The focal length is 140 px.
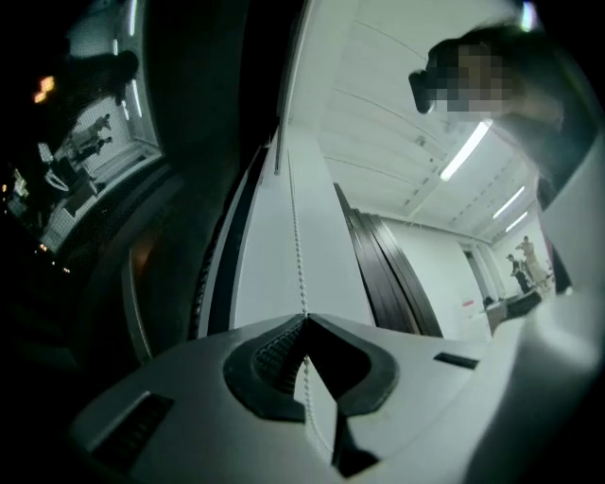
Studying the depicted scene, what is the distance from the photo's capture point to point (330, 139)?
53.08 inches

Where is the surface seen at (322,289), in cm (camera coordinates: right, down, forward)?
(3.6, 8.9, 26.2)

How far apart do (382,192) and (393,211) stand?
0.512m

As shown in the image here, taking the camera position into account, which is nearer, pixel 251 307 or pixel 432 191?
pixel 251 307

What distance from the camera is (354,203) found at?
2.109 m

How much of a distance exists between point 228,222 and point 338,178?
183.7cm

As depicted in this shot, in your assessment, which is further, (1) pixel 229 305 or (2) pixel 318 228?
(2) pixel 318 228

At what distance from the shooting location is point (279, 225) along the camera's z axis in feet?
1.074

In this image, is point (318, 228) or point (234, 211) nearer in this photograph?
point (234, 211)

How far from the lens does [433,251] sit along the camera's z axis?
2154mm

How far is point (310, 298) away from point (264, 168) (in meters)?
0.429

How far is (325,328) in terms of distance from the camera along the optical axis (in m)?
0.080

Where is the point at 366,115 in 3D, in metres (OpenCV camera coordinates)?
(0.641, -1.311, 1.101)

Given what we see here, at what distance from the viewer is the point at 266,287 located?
0.241 metres

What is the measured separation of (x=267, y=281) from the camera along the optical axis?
0.816ft

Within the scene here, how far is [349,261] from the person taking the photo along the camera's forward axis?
31.4 cm

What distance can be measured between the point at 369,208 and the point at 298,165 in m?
1.969
